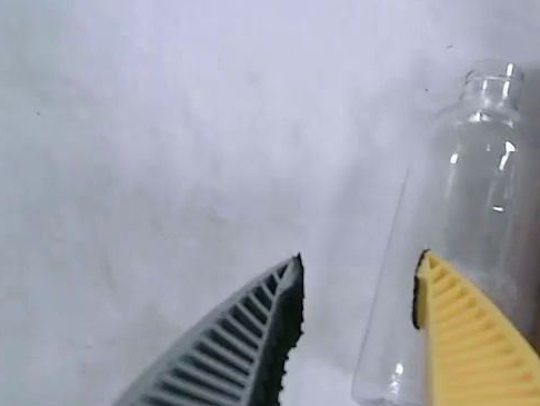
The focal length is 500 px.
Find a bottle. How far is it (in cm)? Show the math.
Location: (473, 190)
Opposite edges: (393, 228), (538, 265)
Size in the image = sqrt((538 - 393)**2 + (265 - 228)**2) = 150 px
Real size ~ 5.3 cm
Distance = focal length * real size / size in the image = 500 * 5.3 / 150 = 17.7 cm
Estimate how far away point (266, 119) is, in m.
0.181
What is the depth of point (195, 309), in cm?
16.6
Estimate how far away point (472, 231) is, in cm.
17.8
